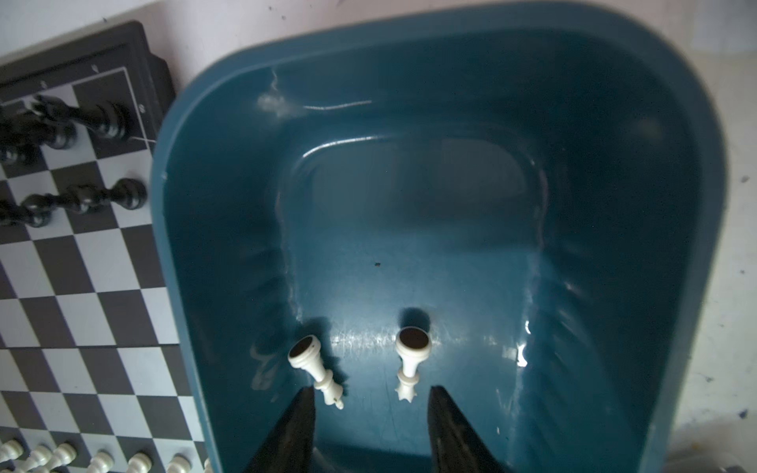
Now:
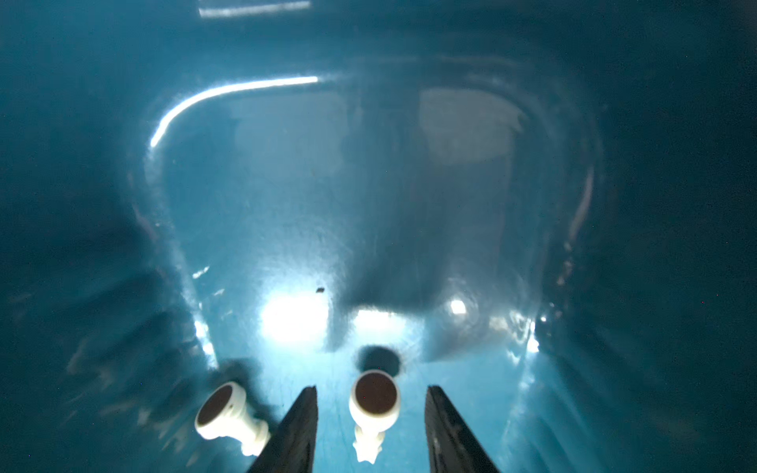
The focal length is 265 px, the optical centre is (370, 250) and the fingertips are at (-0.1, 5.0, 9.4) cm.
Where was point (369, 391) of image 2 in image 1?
[409, 336]
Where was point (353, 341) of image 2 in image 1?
[398, 304]
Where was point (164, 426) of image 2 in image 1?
[265, 359]
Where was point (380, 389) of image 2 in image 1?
[417, 335]
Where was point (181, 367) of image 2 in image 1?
[280, 319]
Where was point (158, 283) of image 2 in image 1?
[278, 258]
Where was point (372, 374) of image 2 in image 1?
[410, 328]
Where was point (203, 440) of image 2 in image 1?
[291, 368]
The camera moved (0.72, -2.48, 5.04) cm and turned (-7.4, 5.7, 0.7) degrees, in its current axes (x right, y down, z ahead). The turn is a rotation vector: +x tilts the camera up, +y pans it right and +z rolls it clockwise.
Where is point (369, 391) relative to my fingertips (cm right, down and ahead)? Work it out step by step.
In image 1: (409, 336)
Lens distortion: small
Corrected for the turn = (409, 336) rotated by (7.4, -5.7, -0.7) degrees = (382, 299)
Shift in y = 299 - 391 = -92 px
Pixels from centre = 299 - 250 = 49 px
Depth = (focal length * move down - pixels from centre * move ahead) / shift = (265 * (-2.48) - 49 * 5.04) / (-92) = (-657.2 - 246.96) / (-92) = -904.16 / (-92) = 9.8 cm
Right of the camera ≈ -0.1 cm
Down from the camera ≈ 4.9 cm
Offset = (right, down, depth) - fingertips = (-0.1, 4.9, 9.8) - (-0.1, 5.0, 9.4) = (0.0, -0.1, 0.4) cm
Between the fingers? yes
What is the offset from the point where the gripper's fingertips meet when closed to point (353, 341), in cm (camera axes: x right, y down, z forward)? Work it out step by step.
In image 1: (398, 304)
Lens distortion: small
Corrected for the turn = (398, 304) rotated by (7.4, -5.7, -0.7) degrees = (372, 269)
Shift in y = 269 - 341 = -72 px
Pixels from centre = 269 - 250 = 19 px
Depth = (focal length * move down - pixels from centre * move ahead) / shift = (265 * (-2.48) - 19 * 5.04) / (-72) = (-657.2 - 95.76) / (-72) = -752.96 / (-72) = 10.5 cm
Right of the camera ≈ -0.7 cm
Down from the camera ≈ 3.4 cm
Offset = (right, down, depth) - fingertips = (-0.7, 3.4, 10.5) - (-0.1, 5.0, 9.4) = (-0.6, -1.6, 1.1) cm
Between the fingers? no
